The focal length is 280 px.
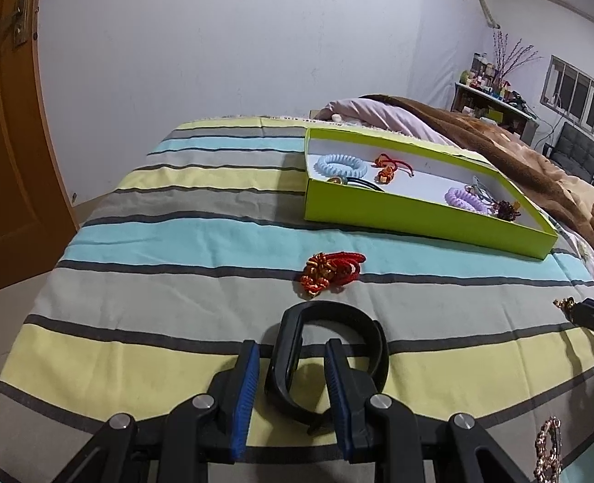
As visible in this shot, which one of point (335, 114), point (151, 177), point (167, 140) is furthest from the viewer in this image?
point (335, 114)

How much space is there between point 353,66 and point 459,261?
5.036 ft

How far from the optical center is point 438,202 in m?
0.270

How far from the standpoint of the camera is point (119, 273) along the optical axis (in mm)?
153

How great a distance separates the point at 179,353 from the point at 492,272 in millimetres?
235

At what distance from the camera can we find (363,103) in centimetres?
68.4

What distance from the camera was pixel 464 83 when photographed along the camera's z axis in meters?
1.832

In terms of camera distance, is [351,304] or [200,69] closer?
[351,304]

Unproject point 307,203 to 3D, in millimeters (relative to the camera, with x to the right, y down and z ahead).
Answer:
(8, -28, 203)

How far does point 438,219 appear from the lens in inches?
7.97

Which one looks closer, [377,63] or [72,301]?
[72,301]

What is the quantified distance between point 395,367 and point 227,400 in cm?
9.0

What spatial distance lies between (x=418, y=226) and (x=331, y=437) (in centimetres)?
16.8

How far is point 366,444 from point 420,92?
2215 mm

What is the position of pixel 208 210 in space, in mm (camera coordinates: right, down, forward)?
(-68, -25, 211)

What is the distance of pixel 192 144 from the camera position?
0.327 meters

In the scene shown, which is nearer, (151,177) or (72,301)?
(72,301)

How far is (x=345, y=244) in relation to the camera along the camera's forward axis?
0.644 ft

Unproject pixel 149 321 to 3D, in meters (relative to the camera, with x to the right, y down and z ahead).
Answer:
(-0.078, 0.041, 0.130)

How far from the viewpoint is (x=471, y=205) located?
0.915ft

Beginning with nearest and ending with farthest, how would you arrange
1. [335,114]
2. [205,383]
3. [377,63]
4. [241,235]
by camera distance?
[205,383] < [241,235] < [335,114] < [377,63]

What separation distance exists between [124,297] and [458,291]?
21.7cm

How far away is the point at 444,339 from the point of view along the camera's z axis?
14.0 cm
